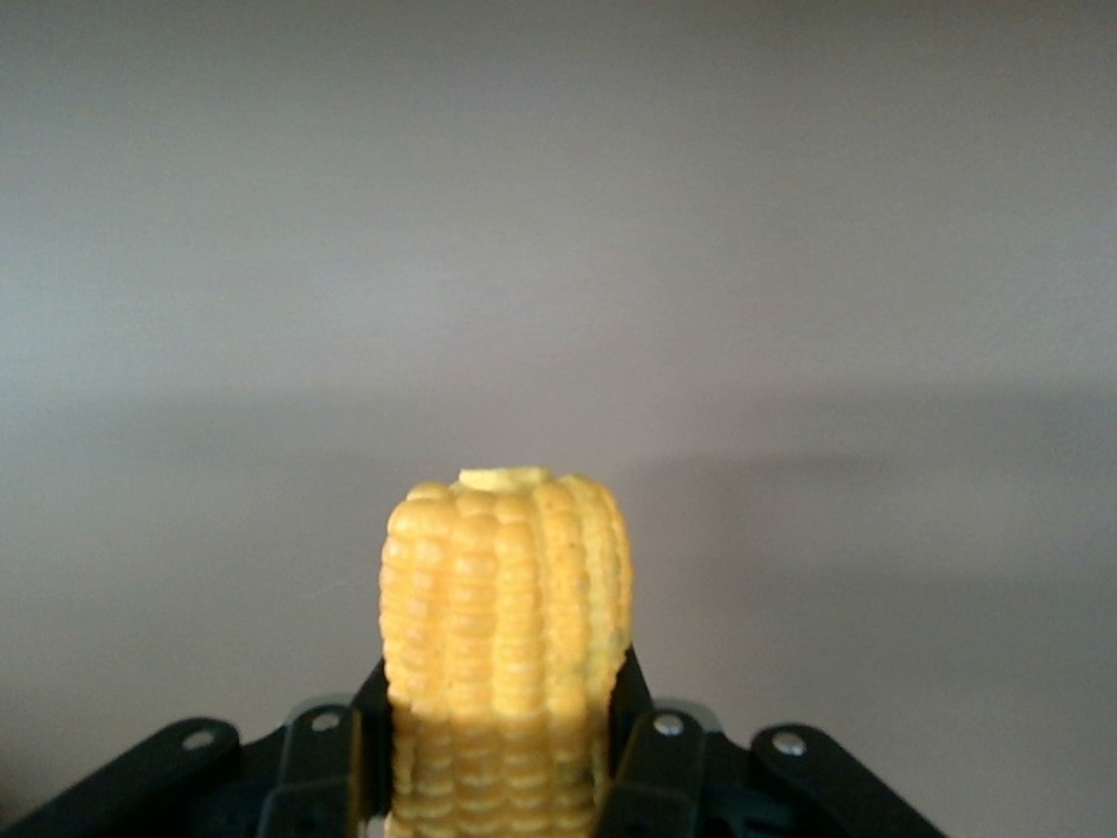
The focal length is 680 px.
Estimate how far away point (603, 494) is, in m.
0.127
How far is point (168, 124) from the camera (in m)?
0.295
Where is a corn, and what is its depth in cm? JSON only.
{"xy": [507, 571], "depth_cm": 11.4}
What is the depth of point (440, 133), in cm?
26.9
